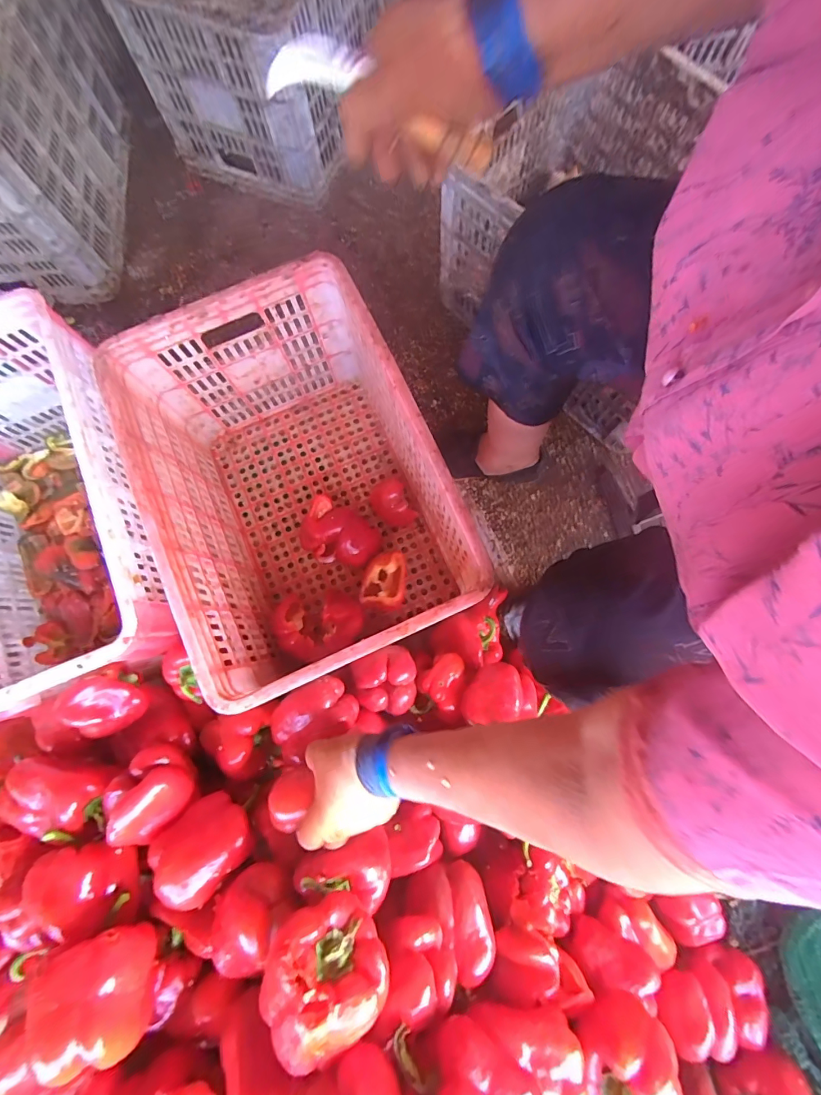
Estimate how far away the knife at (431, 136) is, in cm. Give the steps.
Edges: (271, 61), (493, 143)
Real size parallel to the image plane ≈ 19.3 cm
Size in the image = √((493 - 271)² + (143 - 61)²) = 237 px
Focal length ≈ 430 px
Distance = focal length × real size / size in the image = 430 × 19.3 / 237 = 35.0 cm
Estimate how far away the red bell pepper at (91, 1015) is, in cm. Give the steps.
Edges: (151, 925), (41, 1085)
Real size parallel to the image plane ≈ 18.2 cm
Size in the image = √((151 - 41)² + (1085 - 925)²) = 194 px
Distance = focal length × real size / size in the image = 430 × 18.2 / 194 = 40.3 cm
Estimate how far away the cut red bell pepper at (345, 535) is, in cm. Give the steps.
Edges: (304, 518), (377, 554)
Real size parallel to the image plane ≈ 14.3 cm
Size in the image = √((377 - 304)² + (554 - 518)²) = 81 px
Distance = focal length × real size / size in the image = 430 × 14.3 / 81 = 75.9 cm
